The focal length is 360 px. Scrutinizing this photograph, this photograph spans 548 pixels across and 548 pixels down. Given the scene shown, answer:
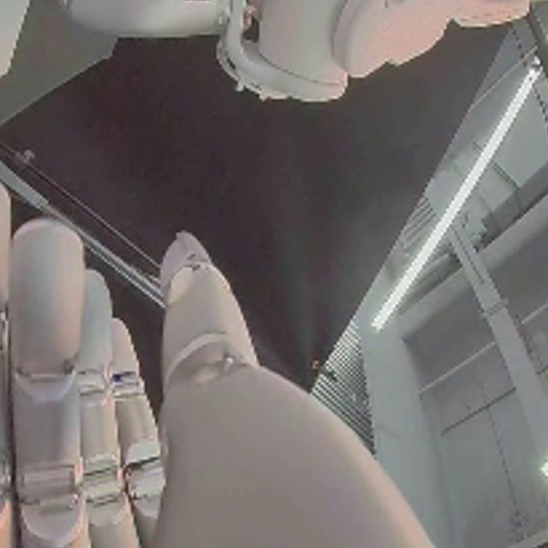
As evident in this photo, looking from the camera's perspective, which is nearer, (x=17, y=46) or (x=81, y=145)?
(x=17, y=46)

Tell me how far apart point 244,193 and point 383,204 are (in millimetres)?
549

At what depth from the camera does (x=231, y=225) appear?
48.83 inches

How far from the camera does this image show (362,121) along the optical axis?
1308mm

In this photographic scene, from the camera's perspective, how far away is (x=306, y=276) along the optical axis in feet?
4.49

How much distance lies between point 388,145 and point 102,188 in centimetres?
102.4

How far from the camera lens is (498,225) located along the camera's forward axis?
320.9 cm

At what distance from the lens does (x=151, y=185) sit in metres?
1.13

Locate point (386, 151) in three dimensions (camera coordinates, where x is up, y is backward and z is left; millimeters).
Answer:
(385, -1360, -428)

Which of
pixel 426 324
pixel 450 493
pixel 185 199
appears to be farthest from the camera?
pixel 426 324

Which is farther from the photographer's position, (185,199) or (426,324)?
(426,324)

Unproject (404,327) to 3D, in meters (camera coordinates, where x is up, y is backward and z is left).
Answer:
(-0.336, -3.081, -1.154)

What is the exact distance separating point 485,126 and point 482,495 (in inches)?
116.34

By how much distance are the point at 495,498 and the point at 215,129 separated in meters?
2.48

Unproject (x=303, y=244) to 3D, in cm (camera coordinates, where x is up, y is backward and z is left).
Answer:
(8.7, -133.9, -10.8)

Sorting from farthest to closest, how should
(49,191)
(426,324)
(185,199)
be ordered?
(426,324), (185,199), (49,191)

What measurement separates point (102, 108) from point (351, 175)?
0.87 meters

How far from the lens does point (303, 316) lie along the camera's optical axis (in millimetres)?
1397

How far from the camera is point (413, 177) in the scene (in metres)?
1.42

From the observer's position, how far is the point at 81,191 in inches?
40.92

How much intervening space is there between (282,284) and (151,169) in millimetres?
563

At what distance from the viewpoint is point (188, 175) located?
116.3cm

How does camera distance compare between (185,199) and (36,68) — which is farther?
(185,199)
